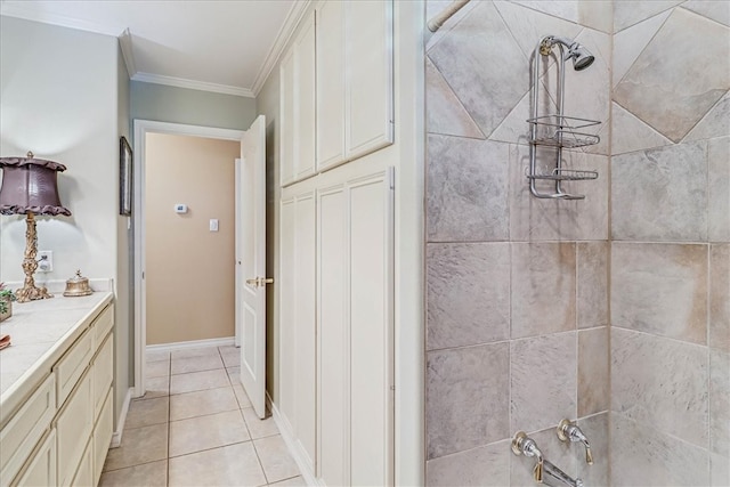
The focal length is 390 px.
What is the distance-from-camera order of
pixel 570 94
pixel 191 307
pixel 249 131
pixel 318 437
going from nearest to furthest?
pixel 570 94
pixel 318 437
pixel 249 131
pixel 191 307

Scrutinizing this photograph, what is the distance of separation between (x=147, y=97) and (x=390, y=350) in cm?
302

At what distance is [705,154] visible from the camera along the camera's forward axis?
1.25 m

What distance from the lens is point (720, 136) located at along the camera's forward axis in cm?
121

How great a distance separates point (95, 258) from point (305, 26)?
181 cm

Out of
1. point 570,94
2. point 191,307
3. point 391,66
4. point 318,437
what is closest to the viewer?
point 391,66

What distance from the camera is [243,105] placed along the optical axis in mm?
3459

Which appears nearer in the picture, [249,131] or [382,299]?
[382,299]

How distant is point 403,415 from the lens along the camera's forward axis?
1213 millimetres

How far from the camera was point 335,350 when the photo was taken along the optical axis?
5.58ft

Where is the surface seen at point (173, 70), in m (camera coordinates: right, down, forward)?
(-1.46, -1.32, 3.01)

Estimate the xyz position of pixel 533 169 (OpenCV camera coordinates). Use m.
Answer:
(0.57, -0.25, 1.34)

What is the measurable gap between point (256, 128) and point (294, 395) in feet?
5.88

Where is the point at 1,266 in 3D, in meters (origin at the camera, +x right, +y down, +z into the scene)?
(-2.01, 0.13, 2.19)

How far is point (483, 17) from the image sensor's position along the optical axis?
4.14 ft

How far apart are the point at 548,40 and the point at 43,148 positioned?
103 inches

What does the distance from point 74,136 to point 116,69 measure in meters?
0.49

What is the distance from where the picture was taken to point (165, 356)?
4.07 metres

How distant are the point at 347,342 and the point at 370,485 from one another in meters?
0.50

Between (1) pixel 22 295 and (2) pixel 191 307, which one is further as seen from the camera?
(2) pixel 191 307

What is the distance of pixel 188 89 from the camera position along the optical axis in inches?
128

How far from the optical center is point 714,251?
1.23 m

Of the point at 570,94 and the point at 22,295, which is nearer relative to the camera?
the point at 570,94
